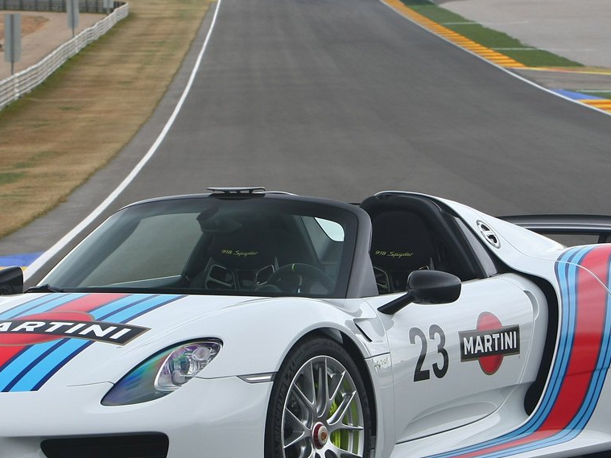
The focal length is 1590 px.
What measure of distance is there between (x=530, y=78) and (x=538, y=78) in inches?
11.0

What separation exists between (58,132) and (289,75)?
586 inches

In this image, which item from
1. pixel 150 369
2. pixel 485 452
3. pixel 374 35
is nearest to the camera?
pixel 150 369

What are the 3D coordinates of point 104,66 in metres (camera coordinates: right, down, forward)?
(-7.27, -5.88, 56.95)

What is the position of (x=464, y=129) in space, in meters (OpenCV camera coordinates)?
(3.37, -2.13, 33.94)

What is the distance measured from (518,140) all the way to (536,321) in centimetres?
2414

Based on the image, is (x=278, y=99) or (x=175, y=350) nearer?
(x=175, y=350)

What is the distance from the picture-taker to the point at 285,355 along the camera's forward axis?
5808mm

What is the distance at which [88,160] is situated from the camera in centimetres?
2992

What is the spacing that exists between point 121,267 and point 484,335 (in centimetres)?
160

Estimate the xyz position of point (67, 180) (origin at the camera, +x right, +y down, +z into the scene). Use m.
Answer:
(-3.93, -0.80, 26.01)

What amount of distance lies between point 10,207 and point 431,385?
15.9 meters

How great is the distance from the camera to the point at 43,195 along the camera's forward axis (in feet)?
77.2

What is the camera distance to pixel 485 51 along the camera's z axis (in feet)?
202

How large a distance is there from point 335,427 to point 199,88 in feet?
138

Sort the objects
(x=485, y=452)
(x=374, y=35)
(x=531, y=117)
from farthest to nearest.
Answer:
(x=374, y=35), (x=531, y=117), (x=485, y=452)

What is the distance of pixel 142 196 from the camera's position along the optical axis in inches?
896

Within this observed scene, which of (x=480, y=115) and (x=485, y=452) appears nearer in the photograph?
(x=485, y=452)

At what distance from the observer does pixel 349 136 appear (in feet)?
107

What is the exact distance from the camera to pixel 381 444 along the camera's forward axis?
618 cm

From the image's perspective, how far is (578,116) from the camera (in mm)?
37076

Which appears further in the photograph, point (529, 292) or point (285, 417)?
point (529, 292)

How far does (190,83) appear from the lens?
5005 centimetres
